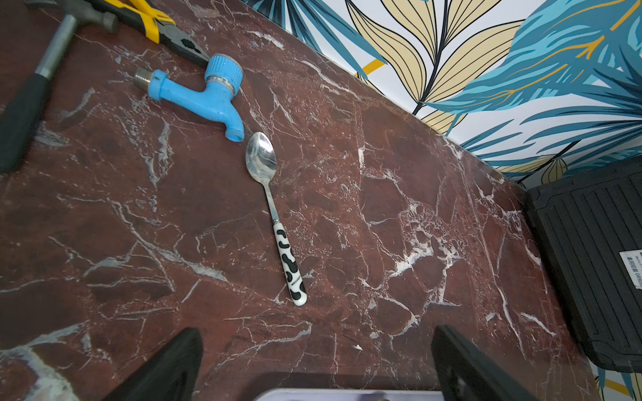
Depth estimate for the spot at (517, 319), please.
459 mm
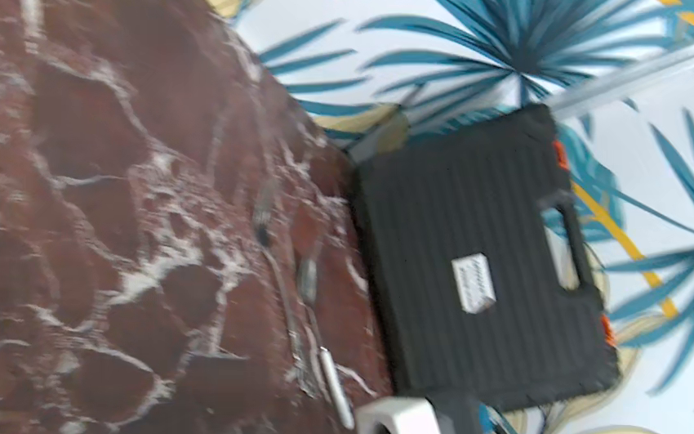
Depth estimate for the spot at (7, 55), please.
302 mm
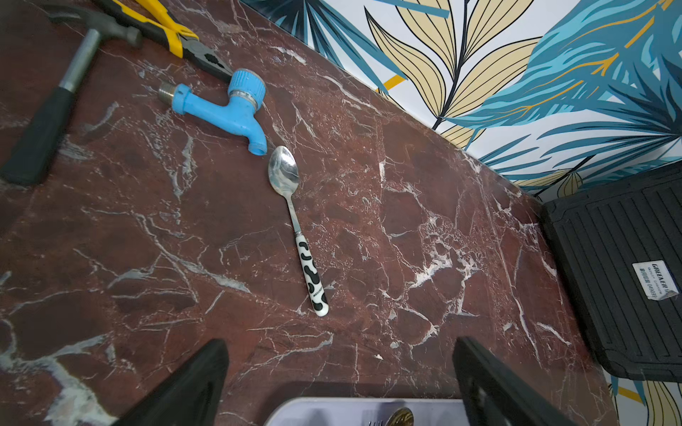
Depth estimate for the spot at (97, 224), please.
189 mm
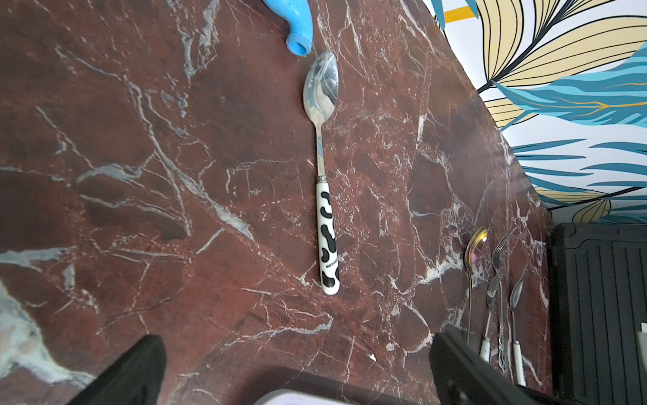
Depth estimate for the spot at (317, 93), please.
221 mm
